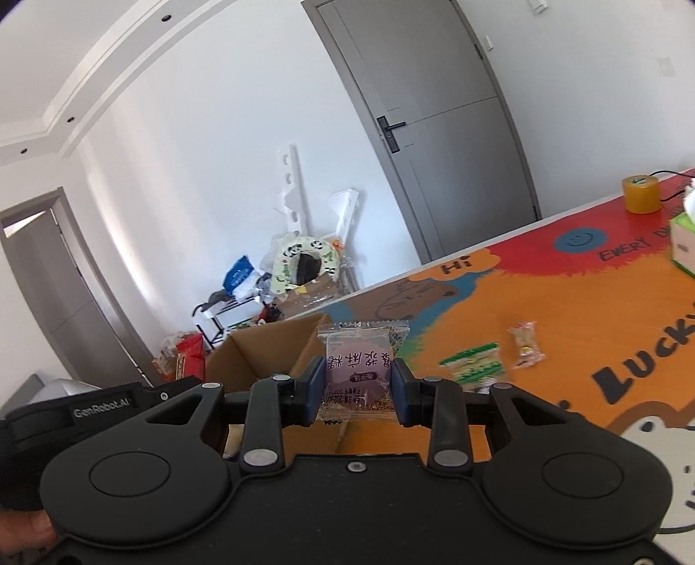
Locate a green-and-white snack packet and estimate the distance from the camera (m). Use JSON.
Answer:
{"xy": [471, 365], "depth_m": 0.283}

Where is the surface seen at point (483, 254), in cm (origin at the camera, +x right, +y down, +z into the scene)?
(21.7, -5.5, 52.8)

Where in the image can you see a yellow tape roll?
[642, 194]

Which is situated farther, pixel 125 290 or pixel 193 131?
pixel 125 290

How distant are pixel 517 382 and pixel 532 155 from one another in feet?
5.87

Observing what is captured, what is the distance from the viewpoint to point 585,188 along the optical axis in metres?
1.14

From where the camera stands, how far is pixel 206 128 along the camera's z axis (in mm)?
1772

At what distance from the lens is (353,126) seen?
1.73m

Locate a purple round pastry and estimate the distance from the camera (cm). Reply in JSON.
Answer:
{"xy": [361, 361], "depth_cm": 13.0}

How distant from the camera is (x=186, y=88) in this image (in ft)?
5.41

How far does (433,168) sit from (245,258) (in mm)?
1336

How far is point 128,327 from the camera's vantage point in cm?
225.5

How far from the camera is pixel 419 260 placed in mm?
2043

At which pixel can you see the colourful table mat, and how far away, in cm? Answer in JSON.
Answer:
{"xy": [587, 304], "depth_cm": 30.0}

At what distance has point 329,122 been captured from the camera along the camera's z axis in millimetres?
1729

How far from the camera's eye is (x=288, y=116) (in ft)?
5.66

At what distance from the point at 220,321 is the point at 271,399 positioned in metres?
2.42

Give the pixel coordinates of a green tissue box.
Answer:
(683, 244)

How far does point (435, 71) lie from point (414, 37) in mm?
253

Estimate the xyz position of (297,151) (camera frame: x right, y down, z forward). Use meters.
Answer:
(-0.359, -0.807, 1.812)

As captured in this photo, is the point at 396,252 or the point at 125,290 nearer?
the point at 396,252

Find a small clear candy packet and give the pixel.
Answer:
(527, 346)

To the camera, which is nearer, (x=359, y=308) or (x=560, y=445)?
(x=560, y=445)
